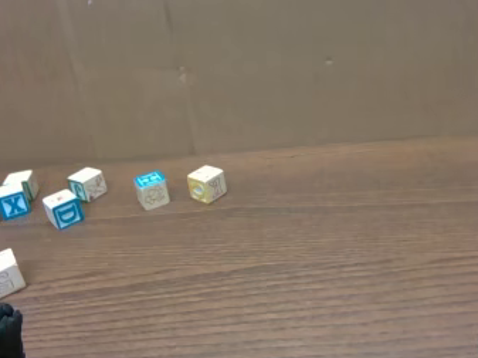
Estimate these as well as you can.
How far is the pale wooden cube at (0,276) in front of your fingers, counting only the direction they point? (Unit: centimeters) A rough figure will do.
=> 25cm
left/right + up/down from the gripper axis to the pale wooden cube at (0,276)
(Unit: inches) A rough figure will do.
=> left 9in, down 7in
